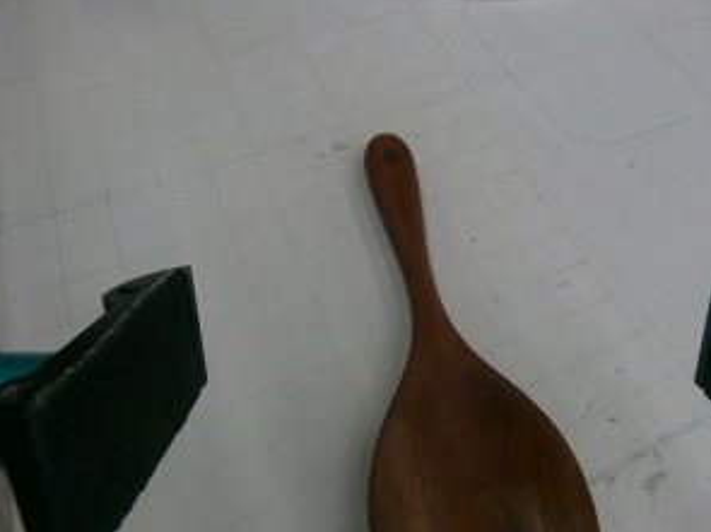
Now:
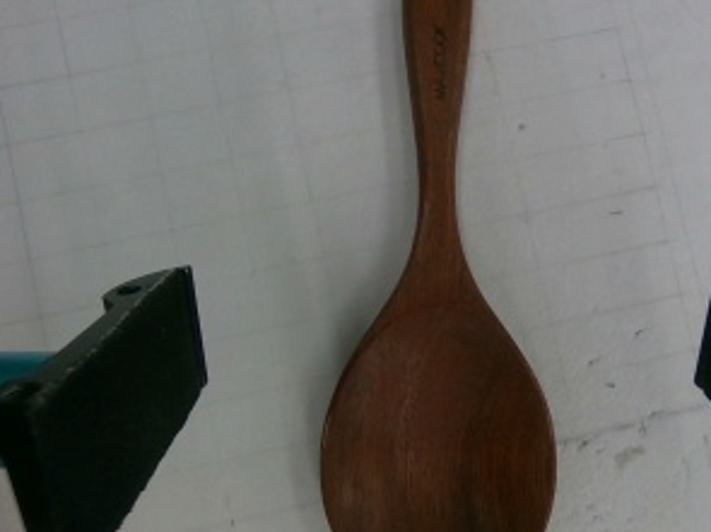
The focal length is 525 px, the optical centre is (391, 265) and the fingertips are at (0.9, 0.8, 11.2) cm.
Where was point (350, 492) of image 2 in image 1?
out of view
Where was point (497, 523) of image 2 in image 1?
out of view
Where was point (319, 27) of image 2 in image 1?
[309, 202]
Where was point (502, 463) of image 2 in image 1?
[541, 500]
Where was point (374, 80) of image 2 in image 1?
[356, 228]
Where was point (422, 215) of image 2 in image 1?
[414, 307]
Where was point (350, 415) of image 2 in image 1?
[390, 484]
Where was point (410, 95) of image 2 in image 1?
[384, 228]
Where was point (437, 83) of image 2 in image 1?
[403, 214]
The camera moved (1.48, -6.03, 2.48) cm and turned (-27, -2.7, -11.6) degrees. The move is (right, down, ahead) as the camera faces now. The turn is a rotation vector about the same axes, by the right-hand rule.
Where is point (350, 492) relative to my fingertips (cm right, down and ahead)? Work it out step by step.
In image 1: out of view, so can't triangulate
Depth ≈ 15.8 cm
Right of the camera = (x - centre x) · depth / focal length = (350 - 391) · 15.8 / 525 = -1.2 cm
Down from the camera = (y - centre y) · depth / focal length = (492 - 265) · 15.8 / 525 = 6.8 cm
Offset = (right, down, depth) - fingertips = (-1.2, 6.8, 15.8) - (0.9, 0.8, 11.2) = (-2.1, 6.0, 4.6) cm
Between the fingers? no
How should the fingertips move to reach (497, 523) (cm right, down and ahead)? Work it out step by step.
In image 1: out of view, so can't triangulate
Depth ≈ 16.0 cm
Right of the camera = (x - centre x) · depth / focal length = (497 - 391) · 16.0 / 525 = 3.2 cm
Down from the camera = (y - centre y) · depth / focal length = (523 - 265) · 16.0 / 525 = 7.9 cm
Offset = (right, down, depth) - fingertips = (3.2, 7.9, 16.0) - (0.9, 0.8, 11.2) = (2.3, 7.1, 4.8) cm
Between the fingers? no
